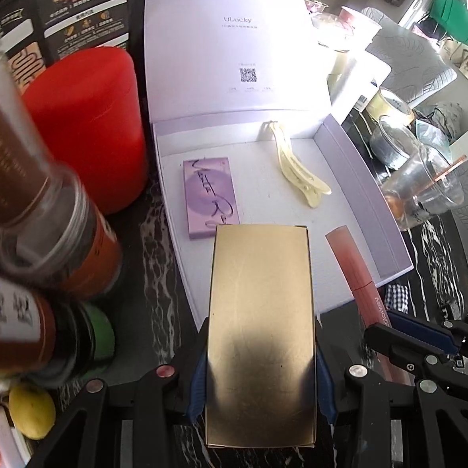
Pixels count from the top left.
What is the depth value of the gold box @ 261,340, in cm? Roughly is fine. 9
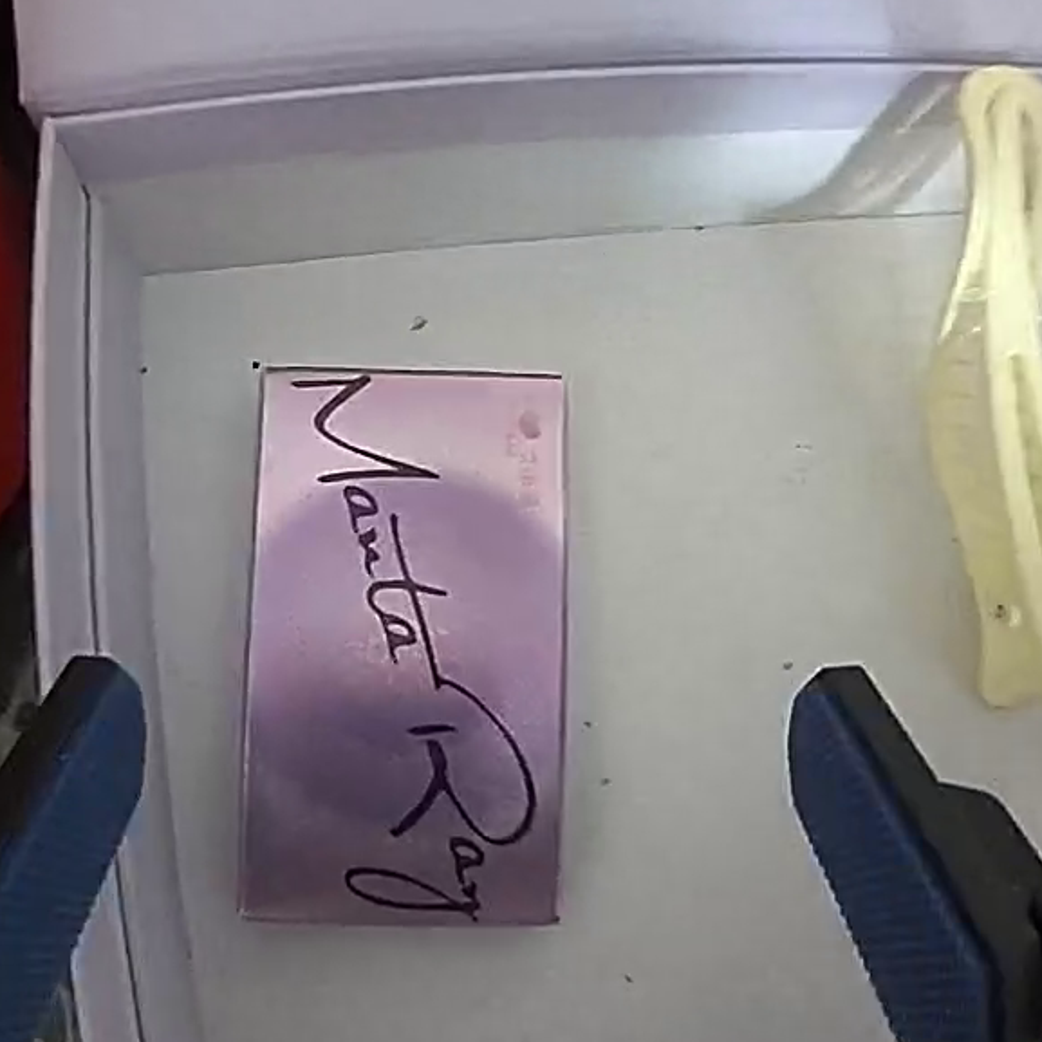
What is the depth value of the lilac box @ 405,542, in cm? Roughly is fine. 17
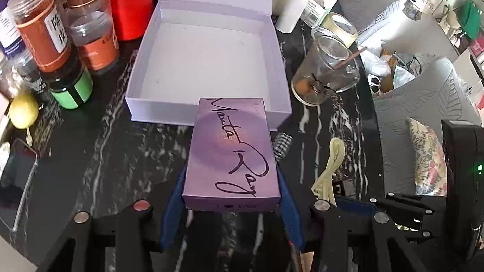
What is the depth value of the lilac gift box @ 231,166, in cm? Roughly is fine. 11
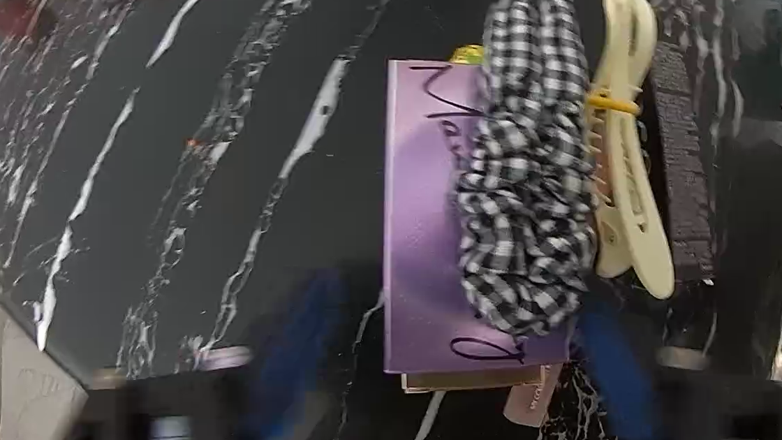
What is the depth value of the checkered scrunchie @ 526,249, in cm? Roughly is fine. 9
